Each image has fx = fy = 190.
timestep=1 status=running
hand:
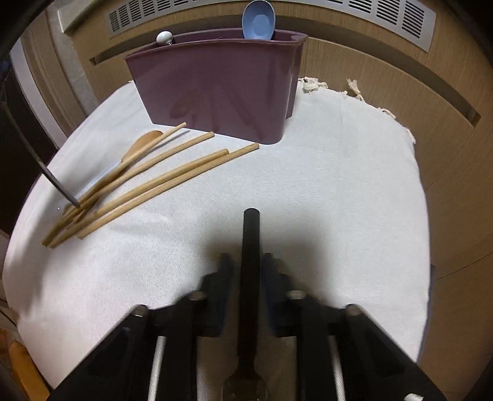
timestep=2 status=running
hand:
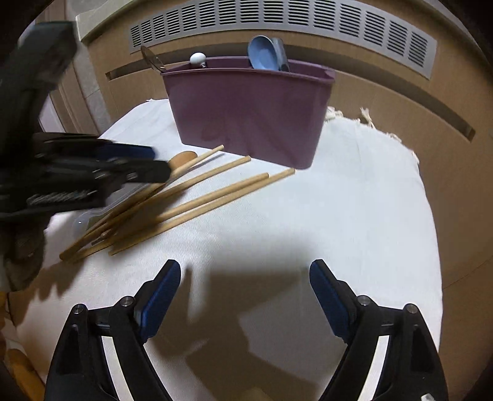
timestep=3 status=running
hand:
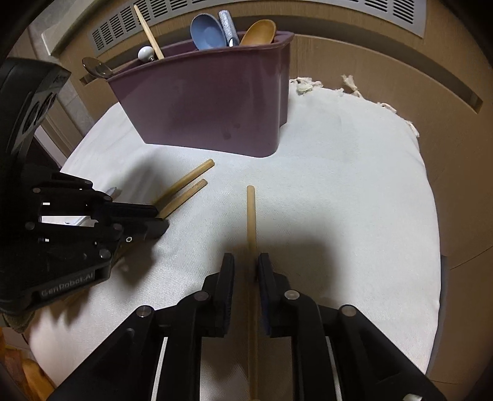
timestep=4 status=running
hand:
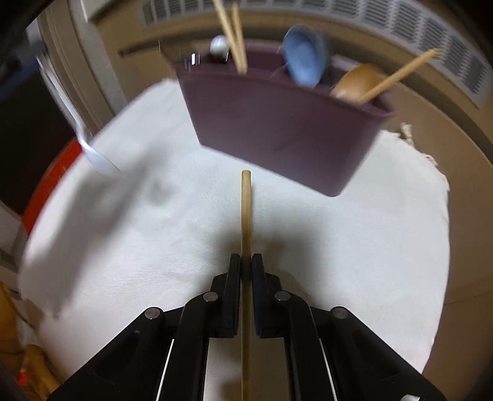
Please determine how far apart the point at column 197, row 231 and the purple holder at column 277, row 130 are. They're about 4.6 inches apart.
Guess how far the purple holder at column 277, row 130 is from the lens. 6.1 inches or so.
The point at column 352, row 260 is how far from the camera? It's about 5.9 inches away.
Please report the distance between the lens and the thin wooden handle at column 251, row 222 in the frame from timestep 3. The camera is 5.6 inches from the thin wooden handle at column 251, row 222 in the frame from timestep 3.
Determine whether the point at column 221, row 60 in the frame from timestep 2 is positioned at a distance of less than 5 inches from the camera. No.
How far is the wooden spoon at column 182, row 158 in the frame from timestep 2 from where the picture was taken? The wooden spoon at column 182, row 158 in the frame from timestep 2 sits about 8.2 inches away.
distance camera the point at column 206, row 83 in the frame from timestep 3 Estimated at 4.6 inches.
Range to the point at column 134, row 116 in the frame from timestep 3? Roughly 6.8 inches.
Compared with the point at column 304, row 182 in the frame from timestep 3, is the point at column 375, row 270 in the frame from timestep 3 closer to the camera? Yes.
